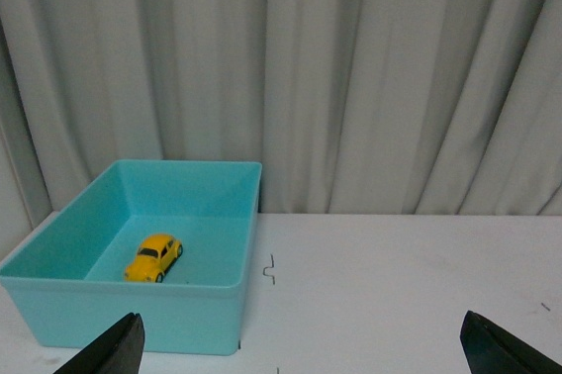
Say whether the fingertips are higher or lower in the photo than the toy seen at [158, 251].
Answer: lower
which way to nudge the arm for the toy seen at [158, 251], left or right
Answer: left
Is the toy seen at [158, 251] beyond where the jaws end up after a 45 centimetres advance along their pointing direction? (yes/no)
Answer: no
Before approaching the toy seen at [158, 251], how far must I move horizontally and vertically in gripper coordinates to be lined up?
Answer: left: 13.5 centimetres and down: 19.5 centimetres
